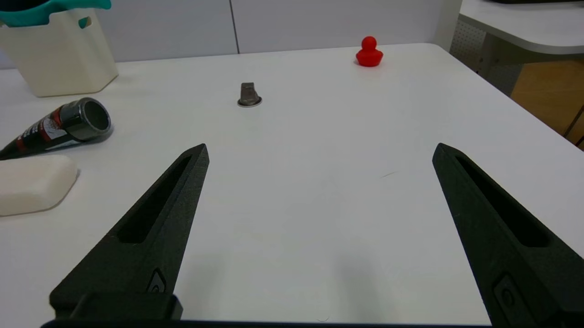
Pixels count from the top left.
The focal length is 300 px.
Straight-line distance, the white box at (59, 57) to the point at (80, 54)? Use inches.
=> 1.2 in
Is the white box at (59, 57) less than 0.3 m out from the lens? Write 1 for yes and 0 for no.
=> 0
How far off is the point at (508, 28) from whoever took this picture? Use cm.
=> 64.8 cm
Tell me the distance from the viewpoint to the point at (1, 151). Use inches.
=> 13.7 in
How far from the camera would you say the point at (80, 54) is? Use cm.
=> 45.9 cm
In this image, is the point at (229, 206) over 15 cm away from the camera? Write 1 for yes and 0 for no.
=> 1
